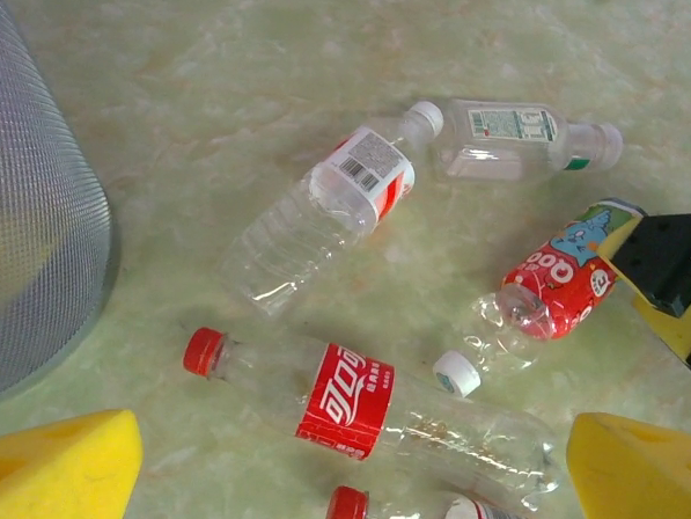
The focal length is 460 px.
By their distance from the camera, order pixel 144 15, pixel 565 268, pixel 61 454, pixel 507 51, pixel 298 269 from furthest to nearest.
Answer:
pixel 507 51 → pixel 144 15 → pixel 565 268 → pixel 298 269 → pixel 61 454

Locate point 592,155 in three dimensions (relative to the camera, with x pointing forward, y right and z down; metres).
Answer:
(0.395, 0.216, -0.091)

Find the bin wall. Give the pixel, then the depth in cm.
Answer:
(30, 218), 19.0 cm

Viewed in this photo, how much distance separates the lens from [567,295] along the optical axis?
0.319m

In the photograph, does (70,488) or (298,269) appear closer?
(70,488)

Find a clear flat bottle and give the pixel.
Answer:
(511, 137)

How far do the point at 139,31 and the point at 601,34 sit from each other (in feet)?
1.618

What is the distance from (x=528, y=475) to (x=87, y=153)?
40.5 cm

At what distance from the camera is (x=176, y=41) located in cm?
42.0

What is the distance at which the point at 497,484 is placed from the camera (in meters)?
0.290

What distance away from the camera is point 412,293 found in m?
0.364

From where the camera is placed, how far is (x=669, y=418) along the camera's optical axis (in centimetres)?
35.9

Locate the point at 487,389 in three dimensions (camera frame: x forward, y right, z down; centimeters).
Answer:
(34.5, 10.9, 10.0)

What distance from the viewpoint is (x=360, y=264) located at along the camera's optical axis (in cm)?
36.6

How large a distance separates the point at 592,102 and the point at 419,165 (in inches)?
8.54

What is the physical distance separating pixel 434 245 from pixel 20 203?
0.288m

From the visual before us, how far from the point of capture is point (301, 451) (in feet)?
1.014

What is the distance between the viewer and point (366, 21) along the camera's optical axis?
0.465 metres

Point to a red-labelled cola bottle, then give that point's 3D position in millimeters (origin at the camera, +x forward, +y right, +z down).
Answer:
(348, 403), at (266, 2, 85)

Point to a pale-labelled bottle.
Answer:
(325, 206)

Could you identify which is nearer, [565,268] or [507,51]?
[565,268]
